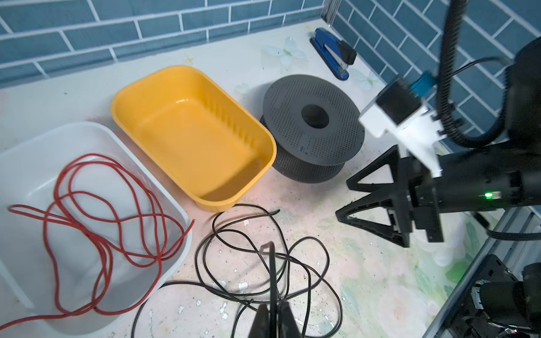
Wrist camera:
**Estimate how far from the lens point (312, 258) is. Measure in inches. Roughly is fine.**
13

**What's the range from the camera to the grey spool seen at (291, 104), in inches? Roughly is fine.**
16

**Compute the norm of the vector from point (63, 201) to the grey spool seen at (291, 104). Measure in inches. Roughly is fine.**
15

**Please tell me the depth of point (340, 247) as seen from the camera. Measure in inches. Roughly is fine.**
14

